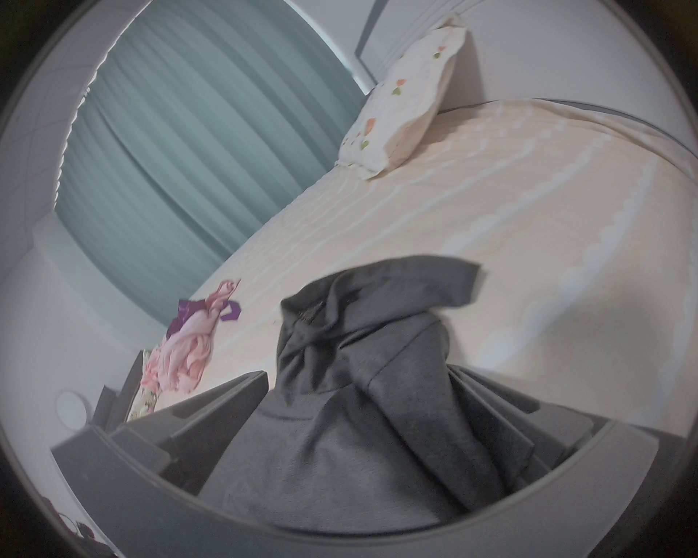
Tell me the distance between point column 428, row 298 and point column 422, row 318. Give it in inches.
0.5 inches

Tell me the distance between point column 174, row 254 and point column 274, row 116. Give it in inches.
55.2 inches

Tell me the distance between point column 486, row 274 and point column 454, row 326. Give it in inches.
1.6 inches

Find the distance between point column 404, row 134 and the camera. Give it in inches.
11.3 inches

Point column 174, row 254 or point column 274, row 116, which one's closer?
Point column 274, row 116

Please tell me the depth of point column 486, row 274 as seen from the camera. Give it in inches.
4.0 inches

does point column 454, row 326 sit further than 2 inches away from the lens
Yes

